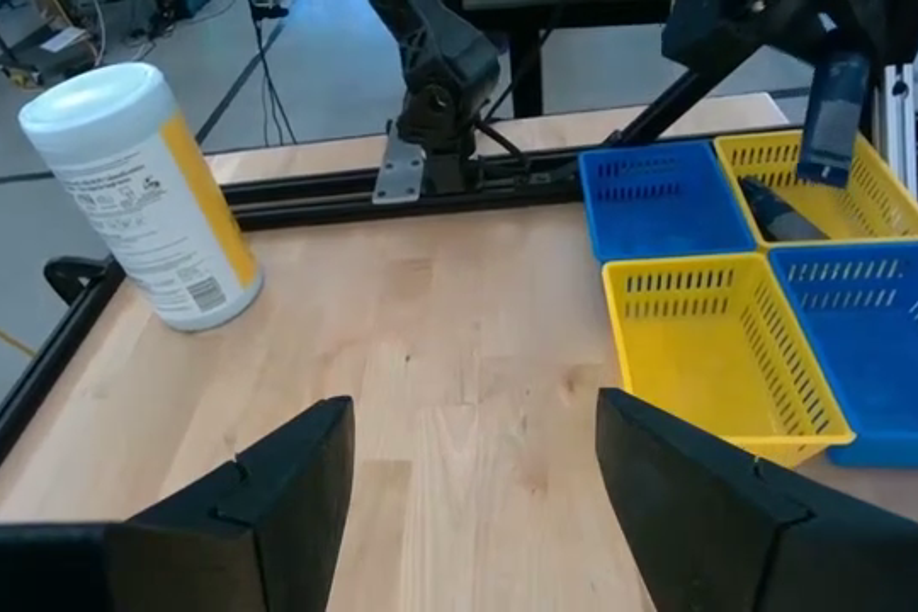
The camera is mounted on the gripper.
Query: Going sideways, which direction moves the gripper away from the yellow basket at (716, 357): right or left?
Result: Left.
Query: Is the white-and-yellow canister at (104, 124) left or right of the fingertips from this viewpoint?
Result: Left.
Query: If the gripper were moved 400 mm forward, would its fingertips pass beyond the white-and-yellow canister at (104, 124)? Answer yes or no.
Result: Yes.
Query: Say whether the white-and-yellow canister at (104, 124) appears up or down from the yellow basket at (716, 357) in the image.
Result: Up.
